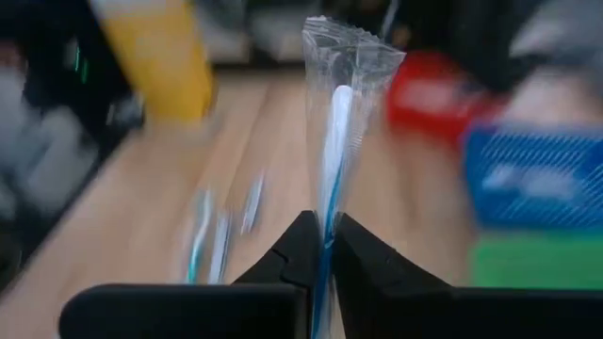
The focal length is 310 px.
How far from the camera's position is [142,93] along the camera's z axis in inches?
16.37

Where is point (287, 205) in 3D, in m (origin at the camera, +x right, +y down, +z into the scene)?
(-0.013, 0.040, 0.357)

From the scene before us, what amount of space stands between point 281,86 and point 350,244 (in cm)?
51.0

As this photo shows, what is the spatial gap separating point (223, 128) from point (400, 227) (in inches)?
11.85

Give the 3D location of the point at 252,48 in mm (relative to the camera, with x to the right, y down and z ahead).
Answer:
(-90, -238, 587)

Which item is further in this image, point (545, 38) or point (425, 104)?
point (545, 38)

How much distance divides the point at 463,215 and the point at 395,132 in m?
0.155

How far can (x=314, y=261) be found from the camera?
7.4 centimetres

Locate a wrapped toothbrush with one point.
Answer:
(332,132)

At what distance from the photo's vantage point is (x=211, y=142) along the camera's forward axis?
45.4cm

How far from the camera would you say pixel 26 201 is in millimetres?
392

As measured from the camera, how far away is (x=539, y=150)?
34.1cm

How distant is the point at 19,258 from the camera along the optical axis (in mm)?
322

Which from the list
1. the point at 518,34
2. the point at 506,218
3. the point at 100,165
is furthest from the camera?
the point at 100,165

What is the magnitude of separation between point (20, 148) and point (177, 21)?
12.26 inches

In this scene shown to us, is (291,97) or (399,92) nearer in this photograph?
(399,92)

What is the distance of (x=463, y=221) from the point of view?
322 mm

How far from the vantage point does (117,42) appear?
366 millimetres
